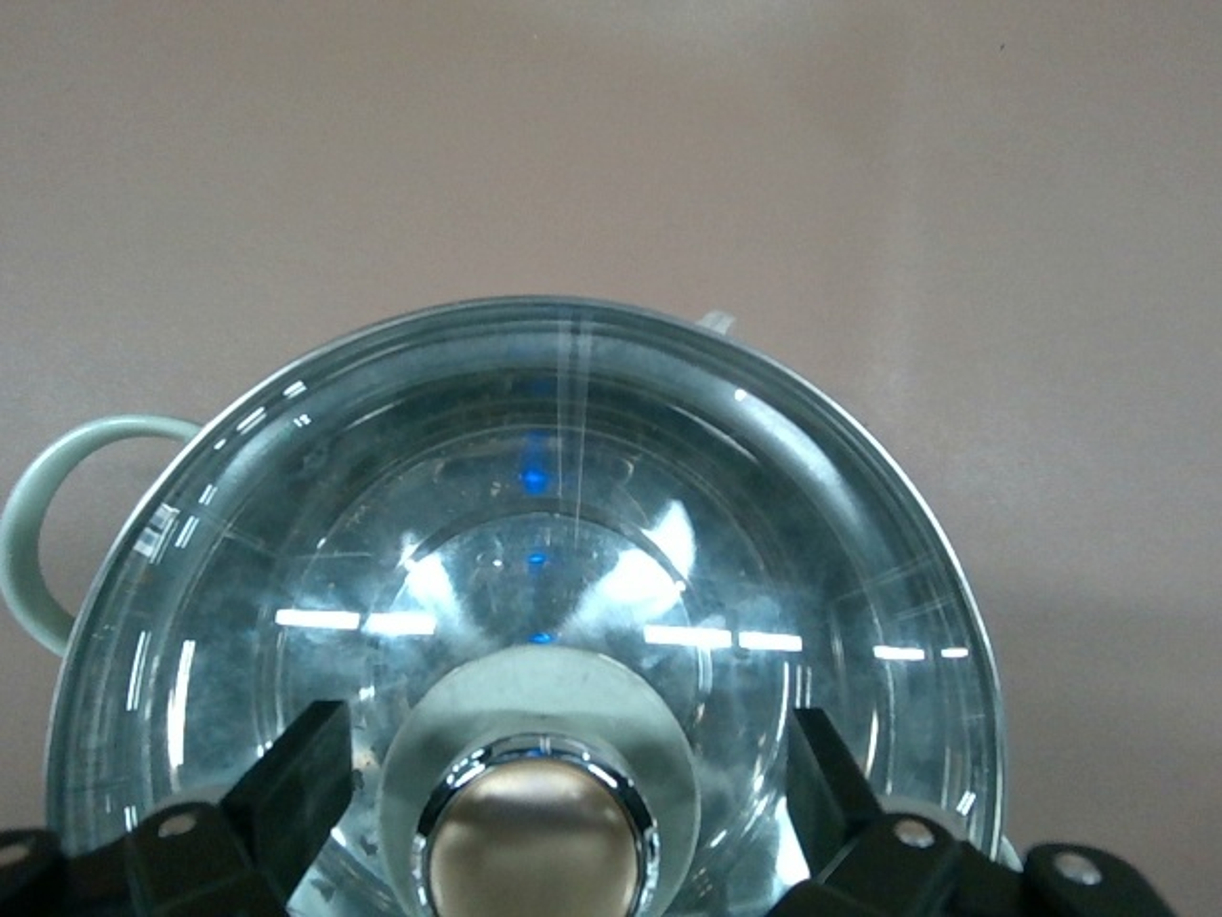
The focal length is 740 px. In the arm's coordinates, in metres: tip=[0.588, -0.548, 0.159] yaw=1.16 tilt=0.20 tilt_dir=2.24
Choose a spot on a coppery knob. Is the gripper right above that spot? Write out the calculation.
Coppery knob: pixel (537, 841)
Spot straight below the gripper: (570, 746)
Gap right in the picture ≈ -0.007 m
Gap up in the picture ≈ -0.007 m
Picture right, in the arm's axes = (cos(yaw), sin(yaw)) = (cos(1.16), sin(1.16)) = (0.399, 0.917)
Picture up, in the arm's axes = (-sin(yaw), cos(yaw)) = (-0.917, 0.399)
Move = gap right * picture right + gap up * picture up = -0.007 * (0.399, 0.917) + (-0.007) * (-0.917, 0.399) = (0.004, -0.009) m
New position = tip + move = (0.588, -0.548) + (0.004, -0.009) = (0.592, -0.557) m
Distance to move = sqrt(0.004^2 + (-0.009)^2) = 0.010 m
Lined up (within 0.02 m)? 0.010 < 0.02, so yes
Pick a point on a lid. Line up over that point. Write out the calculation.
Lid: pixel (573, 497)
Spot straight below the gripper: (570, 746)
Gap right in the picture ≈ 0.003 m
Gap up in the picture ≈ 0.057 m
Picture right, in the arm's axes = (cos(yaw), sin(yaw)) = (cos(1.16), sin(1.16)) = (0.399, 0.917)
Picture up, in the arm's axes = (-sin(yaw), cos(yaw)) = (-0.917, 0.399)
Move = gap right * picture right + gap up * picture up = 0.003 * (0.399, 0.917) + 0.057 * (-0.917, 0.399) = (-0.051, 0.025) m
New position = tip + move = (0.588, -0.548) + (-0.051, 0.025) = (0.537, -0.523) m
Distance to move = sqrt((-0.051)^2 + 0.025^2) = 0.057 m
Lined up before the move (within 0.02 m)? 0.057 >= 0.02, so no
